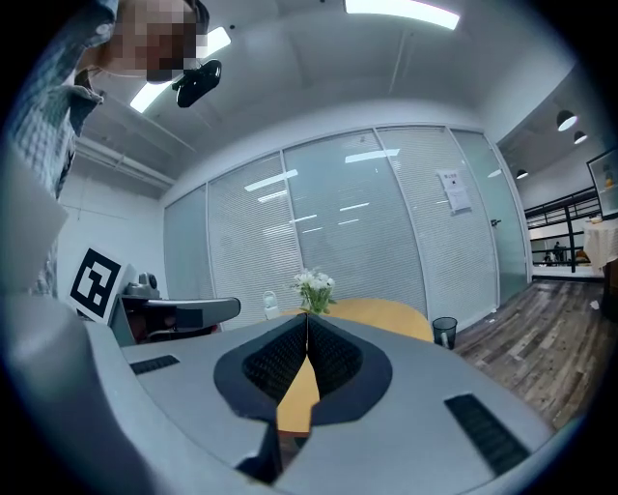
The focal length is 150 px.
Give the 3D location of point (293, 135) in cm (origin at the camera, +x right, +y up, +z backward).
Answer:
(-18.9, 125.4, -147.1)

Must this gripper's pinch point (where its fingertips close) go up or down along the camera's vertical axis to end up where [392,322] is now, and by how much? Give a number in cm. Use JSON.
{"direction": "down", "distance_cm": 29.3}

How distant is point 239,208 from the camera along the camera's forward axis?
1485 mm

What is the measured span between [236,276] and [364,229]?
1.353 metres

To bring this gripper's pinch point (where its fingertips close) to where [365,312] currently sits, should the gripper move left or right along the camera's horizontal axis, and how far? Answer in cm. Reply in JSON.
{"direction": "right", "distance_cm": 31.8}

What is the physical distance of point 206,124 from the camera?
1.516 meters

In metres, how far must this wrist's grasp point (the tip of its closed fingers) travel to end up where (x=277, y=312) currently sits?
0.765

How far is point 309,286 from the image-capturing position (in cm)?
52.0

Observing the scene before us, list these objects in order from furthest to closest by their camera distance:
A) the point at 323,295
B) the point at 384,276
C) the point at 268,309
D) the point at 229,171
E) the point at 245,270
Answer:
the point at 229,171 → the point at 245,270 → the point at 384,276 → the point at 268,309 → the point at 323,295

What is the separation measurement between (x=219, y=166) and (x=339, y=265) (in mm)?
1902

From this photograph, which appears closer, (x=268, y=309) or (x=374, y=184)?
(x=268, y=309)

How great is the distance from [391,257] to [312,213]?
82.4cm

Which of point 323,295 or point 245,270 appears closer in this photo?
point 323,295

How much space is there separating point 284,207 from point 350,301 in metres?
1.025

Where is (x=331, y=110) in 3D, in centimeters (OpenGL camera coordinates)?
(27.9, 165.0, -143.1)

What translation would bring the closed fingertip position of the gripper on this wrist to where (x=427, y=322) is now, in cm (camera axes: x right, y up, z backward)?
(47.1, -25.8, -33.1)

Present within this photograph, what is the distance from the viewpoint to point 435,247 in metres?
1.118

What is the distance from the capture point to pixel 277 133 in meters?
1.508

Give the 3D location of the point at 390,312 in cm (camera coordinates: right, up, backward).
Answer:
(41.1, -35.1, -64.0)

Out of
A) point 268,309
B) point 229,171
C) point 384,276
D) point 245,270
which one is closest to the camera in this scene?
point 268,309

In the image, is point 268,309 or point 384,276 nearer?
point 268,309

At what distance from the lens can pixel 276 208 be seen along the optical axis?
4.619 ft

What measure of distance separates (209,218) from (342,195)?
155.3 cm

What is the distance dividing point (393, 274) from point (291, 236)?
99.0 cm

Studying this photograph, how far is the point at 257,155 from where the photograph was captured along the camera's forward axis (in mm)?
1508

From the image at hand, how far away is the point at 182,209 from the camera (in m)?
1.675

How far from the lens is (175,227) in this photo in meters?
1.669
